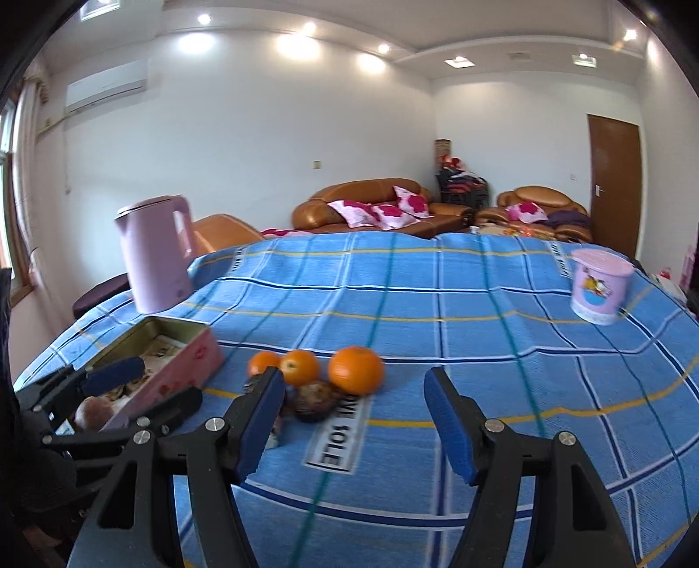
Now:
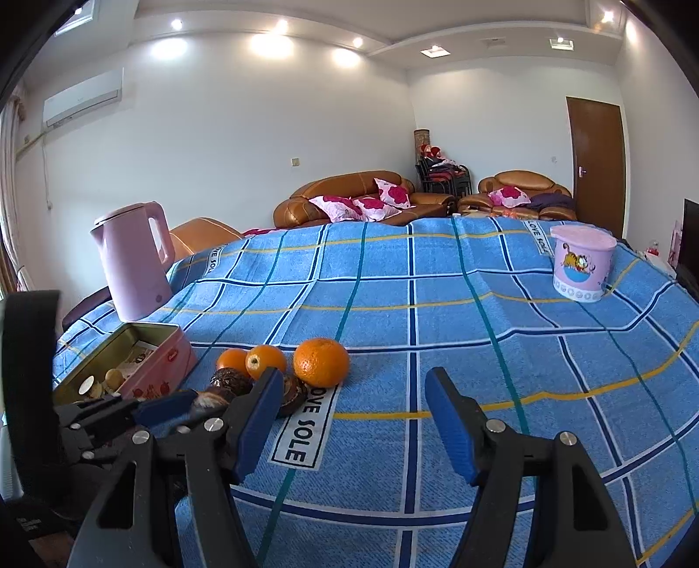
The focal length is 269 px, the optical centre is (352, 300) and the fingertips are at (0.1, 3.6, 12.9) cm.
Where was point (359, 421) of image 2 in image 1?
[392, 428]
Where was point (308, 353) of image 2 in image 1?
[344, 360]
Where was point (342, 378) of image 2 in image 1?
[376, 386]
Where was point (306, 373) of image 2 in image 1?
[341, 379]
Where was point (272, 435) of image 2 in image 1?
[306, 438]
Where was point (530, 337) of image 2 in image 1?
[549, 356]
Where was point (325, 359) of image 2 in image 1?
[363, 367]
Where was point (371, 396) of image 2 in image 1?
[403, 404]
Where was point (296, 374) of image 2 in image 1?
[331, 380]
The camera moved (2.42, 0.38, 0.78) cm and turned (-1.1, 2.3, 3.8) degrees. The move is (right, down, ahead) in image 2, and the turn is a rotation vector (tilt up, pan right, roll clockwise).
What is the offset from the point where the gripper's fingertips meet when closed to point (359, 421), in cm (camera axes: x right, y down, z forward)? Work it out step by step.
Same point in image 1: (392, 428)
Lens distortion: too large to triangulate
Depth ≈ 18.0 cm
Right of the camera ≈ 0.5 cm
Down from the camera ≈ 8.7 cm
Offset = (right, down, depth) - fingertips = (0.5, 8.7, 18.0) - (0.1, 3.6, 12.9) = (0.4, 5.1, 5.1) cm
Between the fingers? no
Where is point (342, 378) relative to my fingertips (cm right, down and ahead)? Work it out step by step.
Same point in image 1: (376, 386)
Lens distortion: too large to triangulate
Depth ≈ 21.1 cm
Right of the camera ≈ -0.8 cm
Down from the camera ≈ 6.3 cm
Offset = (right, down, depth) - fingertips = (-0.8, 6.3, 21.1) - (0.1, 3.6, 12.9) = (-0.9, 2.7, 8.2) cm
Between the fingers? no
